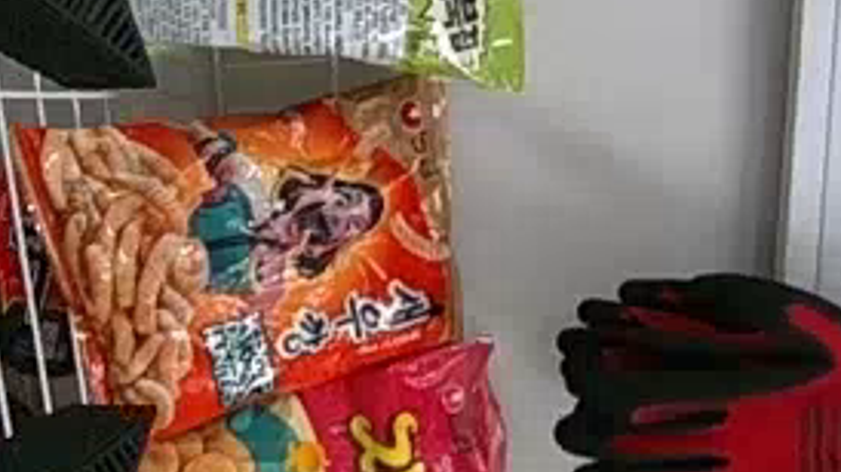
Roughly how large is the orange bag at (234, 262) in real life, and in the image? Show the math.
Real size ≈ 20.0 cm
Opposite edges: (62, 284), (446, 236)
Apparent size = √((446 - 62)² + (284 - 236)²) = 387 px
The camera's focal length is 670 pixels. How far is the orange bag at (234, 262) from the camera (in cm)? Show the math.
Depth = focal length · real size / apparent size = 670 · 20.0 / 387 = 34.6 cm
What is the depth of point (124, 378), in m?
0.325
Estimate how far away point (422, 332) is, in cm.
38.9
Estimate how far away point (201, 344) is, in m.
0.332
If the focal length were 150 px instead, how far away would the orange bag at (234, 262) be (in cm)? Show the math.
Depth = focal length · real size / apparent size = 150 · 20.0 / 387 = 7.8 cm
